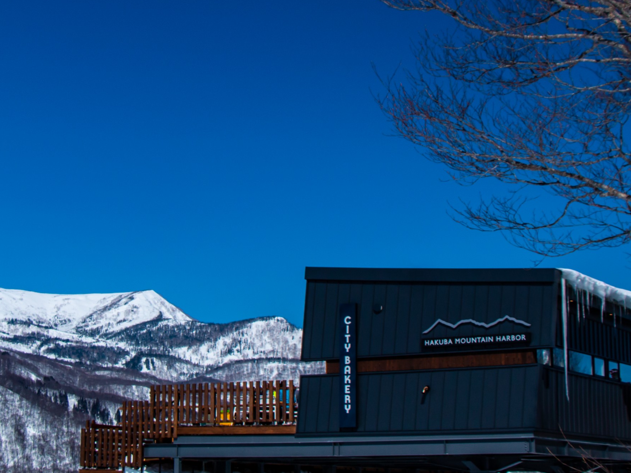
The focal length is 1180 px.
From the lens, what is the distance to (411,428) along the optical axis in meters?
23.5

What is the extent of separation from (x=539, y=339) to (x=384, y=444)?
368 cm

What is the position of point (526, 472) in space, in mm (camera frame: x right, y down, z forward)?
(4573, 5140, 26446)

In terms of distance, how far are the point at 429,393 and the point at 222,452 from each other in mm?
4986

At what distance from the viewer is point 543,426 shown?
2248 centimetres

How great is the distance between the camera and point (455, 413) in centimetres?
2317

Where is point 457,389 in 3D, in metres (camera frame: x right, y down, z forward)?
(2.73, 2.96, 23.33)

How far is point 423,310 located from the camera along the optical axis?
2393cm

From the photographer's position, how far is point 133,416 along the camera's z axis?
27.1 m

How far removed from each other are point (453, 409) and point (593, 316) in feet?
13.4

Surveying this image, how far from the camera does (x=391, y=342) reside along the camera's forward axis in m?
24.1

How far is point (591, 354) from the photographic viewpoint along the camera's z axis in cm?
2527

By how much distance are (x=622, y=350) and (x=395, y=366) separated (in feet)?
20.9

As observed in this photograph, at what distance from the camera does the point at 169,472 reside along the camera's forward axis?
88.9ft

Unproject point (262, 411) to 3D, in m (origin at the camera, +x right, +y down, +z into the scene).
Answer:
(-1.13, 3.70, 25.15)

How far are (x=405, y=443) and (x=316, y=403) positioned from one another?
2.08 m

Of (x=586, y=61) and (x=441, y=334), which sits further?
(x=441, y=334)

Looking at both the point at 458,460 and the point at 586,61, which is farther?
the point at 458,460

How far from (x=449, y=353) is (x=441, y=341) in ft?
0.93

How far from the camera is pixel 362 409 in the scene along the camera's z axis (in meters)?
24.0

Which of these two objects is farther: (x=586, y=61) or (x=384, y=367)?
(x=384, y=367)
